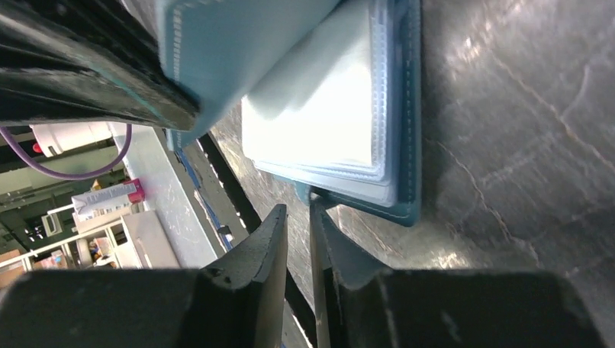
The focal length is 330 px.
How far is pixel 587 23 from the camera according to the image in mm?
72

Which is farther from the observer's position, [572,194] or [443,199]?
[443,199]

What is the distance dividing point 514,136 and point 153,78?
0.11 metres

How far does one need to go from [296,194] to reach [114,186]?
2.063ft

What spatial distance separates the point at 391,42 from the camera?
99mm

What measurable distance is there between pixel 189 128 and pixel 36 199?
5503 mm

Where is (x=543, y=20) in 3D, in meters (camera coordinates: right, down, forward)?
(0.055, -0.036, 0.078)

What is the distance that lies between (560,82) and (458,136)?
30 millimetres

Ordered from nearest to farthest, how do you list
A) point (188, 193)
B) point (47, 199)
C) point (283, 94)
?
1. point (283, 94)
2. point (188, 193)
3. point (47, 199)

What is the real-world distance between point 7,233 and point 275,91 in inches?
212.71

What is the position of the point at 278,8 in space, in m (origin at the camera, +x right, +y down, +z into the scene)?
(-0.009, -0.048, 0.095)

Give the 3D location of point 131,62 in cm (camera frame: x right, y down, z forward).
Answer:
(-5.0, -3.2, 9.3)

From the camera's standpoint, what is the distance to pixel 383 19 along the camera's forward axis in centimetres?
9.8

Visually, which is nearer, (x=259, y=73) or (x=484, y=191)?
(x=484, y=191)

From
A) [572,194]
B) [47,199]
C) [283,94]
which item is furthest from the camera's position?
[47,199]

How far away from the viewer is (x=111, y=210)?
673 mm

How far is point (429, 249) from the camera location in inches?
5.03

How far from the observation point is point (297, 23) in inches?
4.28

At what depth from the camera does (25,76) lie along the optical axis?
92 millimetres

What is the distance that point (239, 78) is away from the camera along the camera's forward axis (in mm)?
116

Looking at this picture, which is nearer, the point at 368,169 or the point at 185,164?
the point at 368,169

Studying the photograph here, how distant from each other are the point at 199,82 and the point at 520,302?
102 millimetres

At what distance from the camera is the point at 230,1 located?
80 mm
